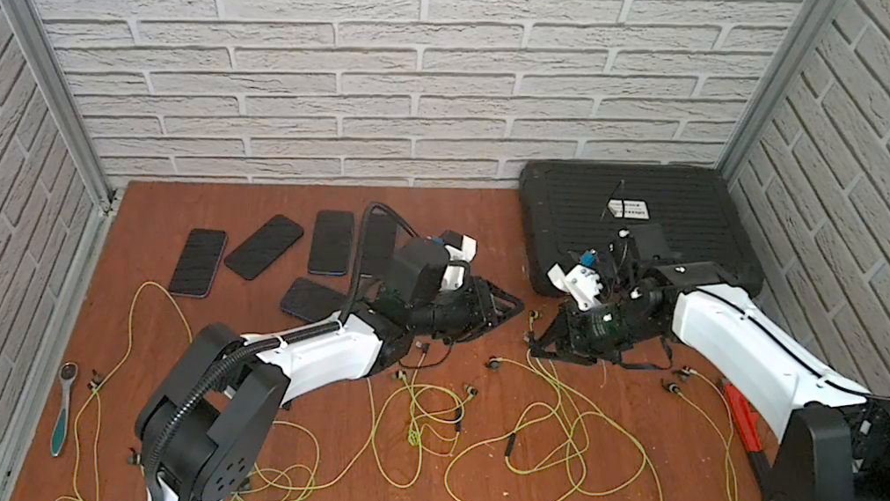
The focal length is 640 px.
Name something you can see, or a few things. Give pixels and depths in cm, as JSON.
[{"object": "green earphone cable", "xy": [418, 416], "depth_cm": 93.0}, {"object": "dark phone near case", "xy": [378, 232], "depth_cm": 118.6}]
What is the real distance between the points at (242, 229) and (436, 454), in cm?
54.7
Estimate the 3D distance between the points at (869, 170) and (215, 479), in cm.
92.8
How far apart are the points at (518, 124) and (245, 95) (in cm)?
48.8
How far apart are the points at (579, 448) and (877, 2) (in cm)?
73.2
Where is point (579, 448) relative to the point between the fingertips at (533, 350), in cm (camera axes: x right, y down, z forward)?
7.6, 14.6, 3.8
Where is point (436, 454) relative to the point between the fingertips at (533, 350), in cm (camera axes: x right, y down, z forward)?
-13.0, 15.1, 2.7
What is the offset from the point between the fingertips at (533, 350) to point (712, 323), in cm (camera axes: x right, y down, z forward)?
9.8, -6.6, -28.1
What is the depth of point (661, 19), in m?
0.99
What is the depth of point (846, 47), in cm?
92.0
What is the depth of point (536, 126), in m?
1.16
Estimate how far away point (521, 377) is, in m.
0.99
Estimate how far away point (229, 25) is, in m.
1.01
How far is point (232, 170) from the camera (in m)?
1.23
